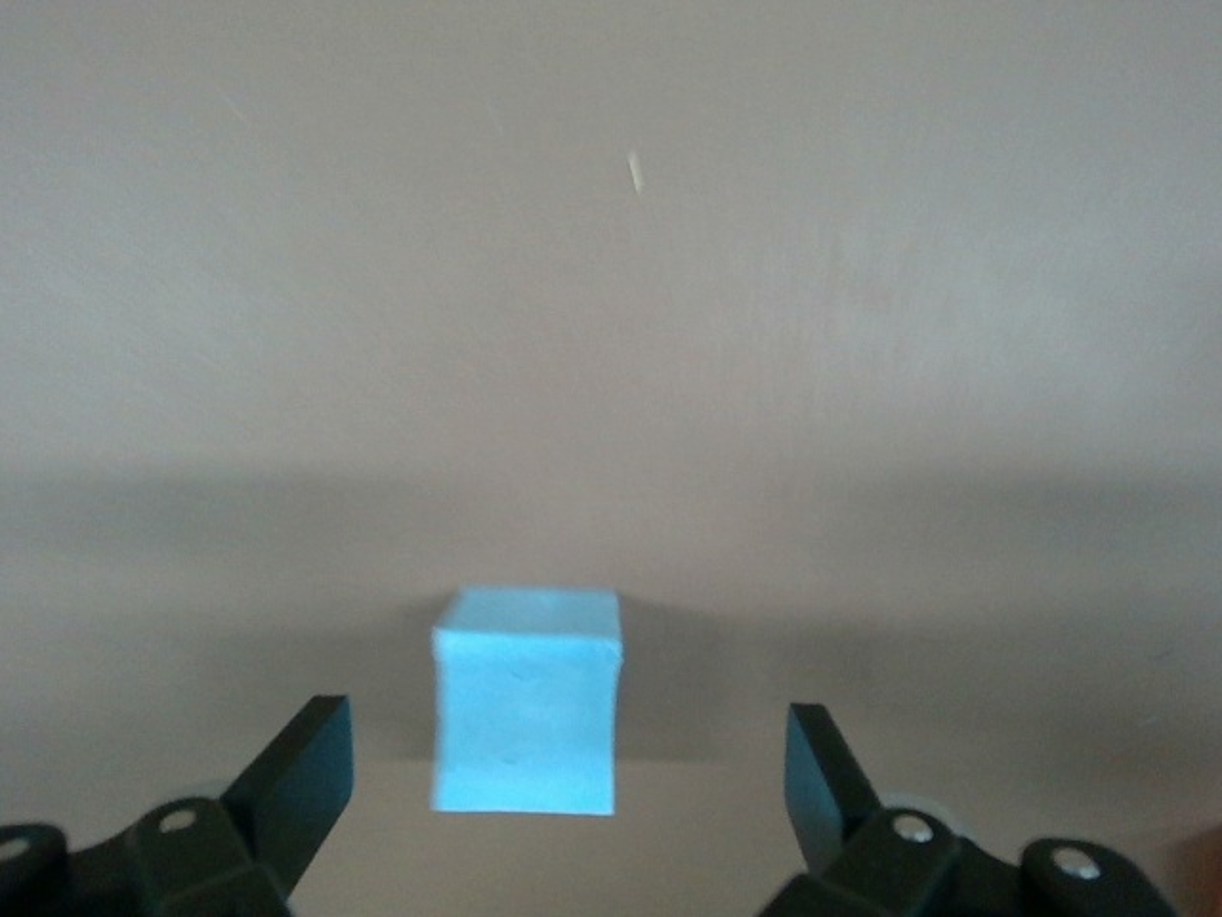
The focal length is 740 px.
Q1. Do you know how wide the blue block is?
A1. ~6 centimeters

